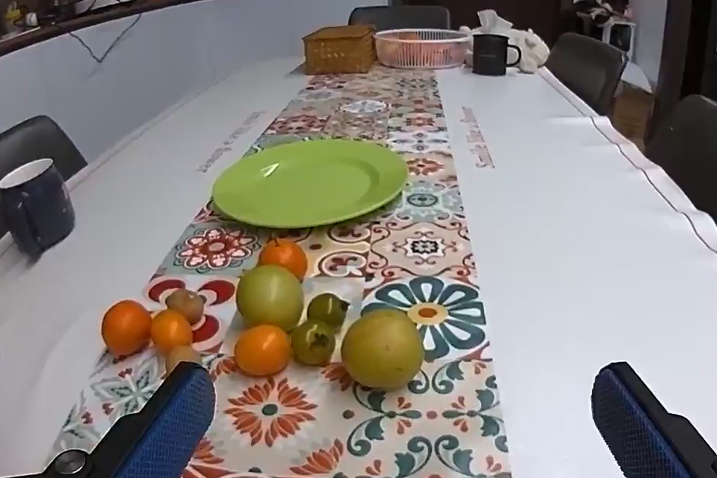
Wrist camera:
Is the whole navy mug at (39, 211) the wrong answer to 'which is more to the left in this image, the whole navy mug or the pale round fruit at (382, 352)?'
No.
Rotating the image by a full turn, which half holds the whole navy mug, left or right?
Left.
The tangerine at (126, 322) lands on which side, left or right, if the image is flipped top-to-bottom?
Left.
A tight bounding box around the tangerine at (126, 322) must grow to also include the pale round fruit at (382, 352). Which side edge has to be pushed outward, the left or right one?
Right.
